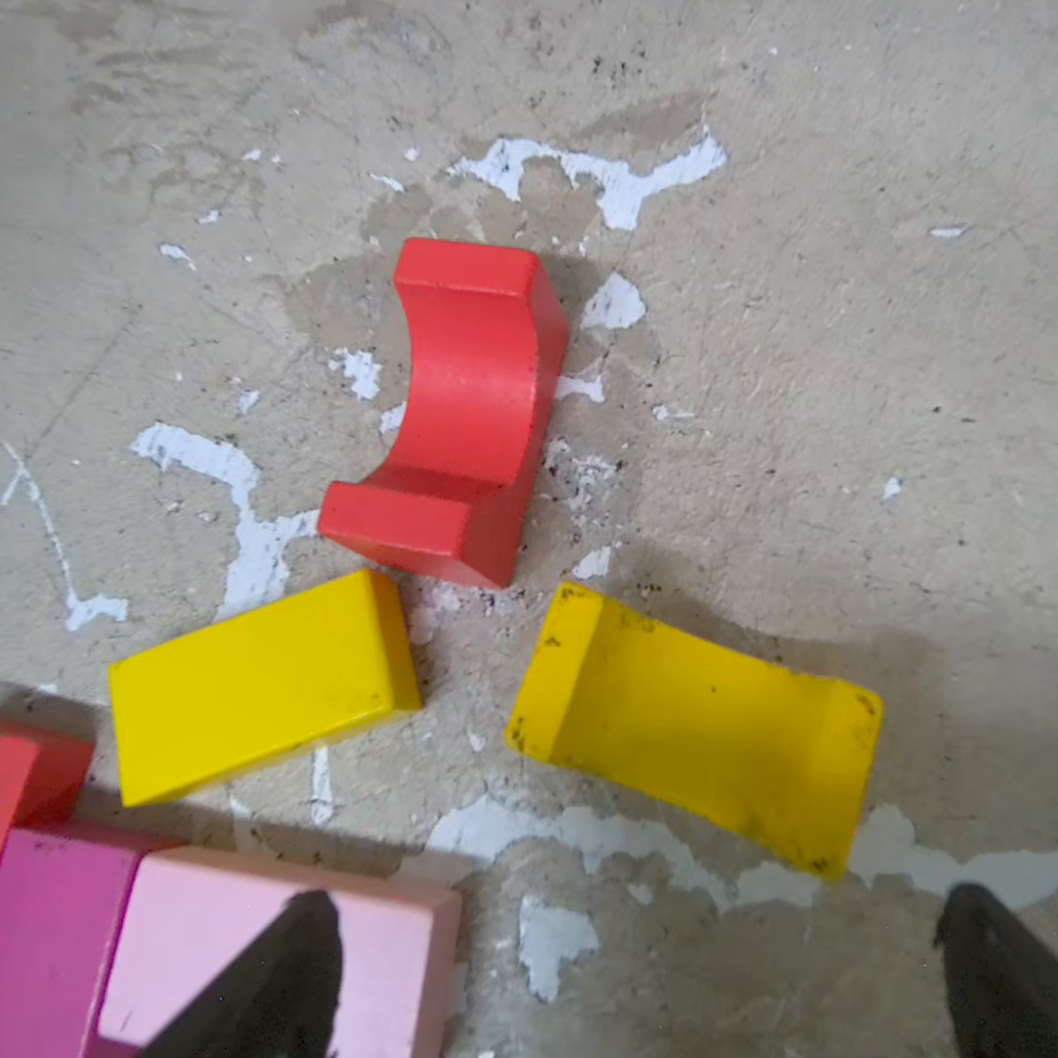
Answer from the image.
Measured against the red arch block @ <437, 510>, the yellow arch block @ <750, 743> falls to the right in the image.
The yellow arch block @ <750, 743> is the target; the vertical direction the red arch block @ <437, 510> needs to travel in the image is down.
